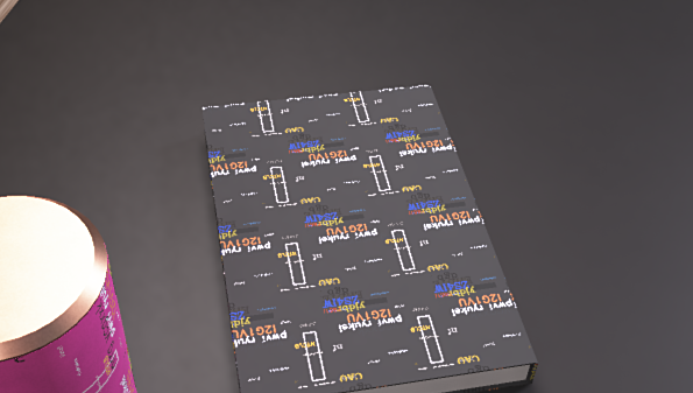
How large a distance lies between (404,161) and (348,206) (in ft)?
0.147

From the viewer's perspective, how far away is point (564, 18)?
0.639 meters

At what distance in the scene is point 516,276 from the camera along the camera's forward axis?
488mm

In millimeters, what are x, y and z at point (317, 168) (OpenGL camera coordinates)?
(-15, 15, -511)

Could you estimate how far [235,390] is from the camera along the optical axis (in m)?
0.439

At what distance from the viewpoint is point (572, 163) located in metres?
0.545

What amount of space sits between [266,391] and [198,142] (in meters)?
0.177

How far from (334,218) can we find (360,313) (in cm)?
5.9

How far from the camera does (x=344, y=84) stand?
0.585 metres

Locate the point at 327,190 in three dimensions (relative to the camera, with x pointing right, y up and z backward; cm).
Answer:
(-0.9, 0.3, -50.0)

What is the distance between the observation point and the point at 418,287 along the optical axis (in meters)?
0.459

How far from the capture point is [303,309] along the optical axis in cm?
44.8

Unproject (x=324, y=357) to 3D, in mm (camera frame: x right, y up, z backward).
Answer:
(-10, -70, -431)

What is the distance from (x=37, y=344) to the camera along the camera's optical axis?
32.4 centimetres

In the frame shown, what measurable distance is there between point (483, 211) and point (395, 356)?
11.7 cm

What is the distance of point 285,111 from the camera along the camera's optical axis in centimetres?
54.0

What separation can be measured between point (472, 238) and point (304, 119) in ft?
0.390
